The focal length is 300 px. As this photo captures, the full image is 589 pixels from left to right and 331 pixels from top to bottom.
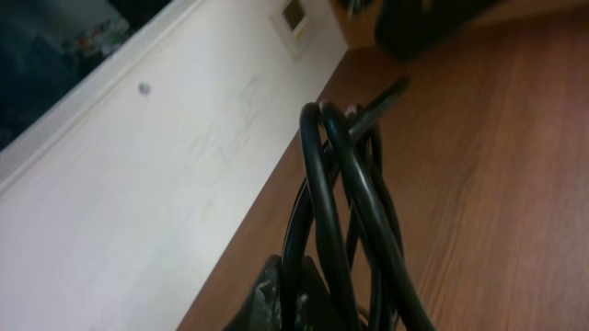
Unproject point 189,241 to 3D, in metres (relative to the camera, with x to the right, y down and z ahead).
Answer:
(-0.204, 0.145, 0.573)

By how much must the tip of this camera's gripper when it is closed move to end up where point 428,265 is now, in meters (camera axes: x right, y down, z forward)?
(0.191, 0.108, 0.329)

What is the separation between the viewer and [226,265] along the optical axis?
0.610 meters

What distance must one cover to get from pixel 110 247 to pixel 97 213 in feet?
0.198

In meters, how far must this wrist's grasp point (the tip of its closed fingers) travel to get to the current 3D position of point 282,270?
0.017

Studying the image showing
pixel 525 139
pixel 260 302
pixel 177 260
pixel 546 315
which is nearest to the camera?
pixel 260 302

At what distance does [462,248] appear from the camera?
416mm

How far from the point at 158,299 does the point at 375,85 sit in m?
0.668

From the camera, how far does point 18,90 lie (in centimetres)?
171.7

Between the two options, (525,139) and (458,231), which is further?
(525,139)

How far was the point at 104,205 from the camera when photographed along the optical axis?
0.457 meters

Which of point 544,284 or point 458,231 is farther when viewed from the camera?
point 458,231

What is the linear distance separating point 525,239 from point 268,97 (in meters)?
0.543

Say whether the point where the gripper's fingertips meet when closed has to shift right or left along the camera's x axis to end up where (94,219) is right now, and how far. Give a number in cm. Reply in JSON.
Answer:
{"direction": "left", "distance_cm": 30.3}

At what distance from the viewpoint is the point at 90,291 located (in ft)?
1.485

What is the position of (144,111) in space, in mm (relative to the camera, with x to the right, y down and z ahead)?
(-249, -90, 493)

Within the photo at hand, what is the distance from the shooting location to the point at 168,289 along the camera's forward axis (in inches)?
21.58

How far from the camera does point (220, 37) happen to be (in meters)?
0.589

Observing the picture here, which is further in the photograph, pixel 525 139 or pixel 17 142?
pixel 525 139

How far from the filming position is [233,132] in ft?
2.074

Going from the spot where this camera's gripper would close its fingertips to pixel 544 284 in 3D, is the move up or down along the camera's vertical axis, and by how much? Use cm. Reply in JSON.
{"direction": "down", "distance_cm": 10.6}

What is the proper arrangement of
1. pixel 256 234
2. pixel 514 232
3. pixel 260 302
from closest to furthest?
pixel 260 302 < pixel 514 232 < pixel 256 234

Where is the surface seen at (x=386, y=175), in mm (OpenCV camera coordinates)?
(171, 17, 561)

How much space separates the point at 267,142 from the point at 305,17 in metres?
0.342

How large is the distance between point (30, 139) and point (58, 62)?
1926mm

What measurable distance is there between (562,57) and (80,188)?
837mm

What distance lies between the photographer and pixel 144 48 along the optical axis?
1.618ft
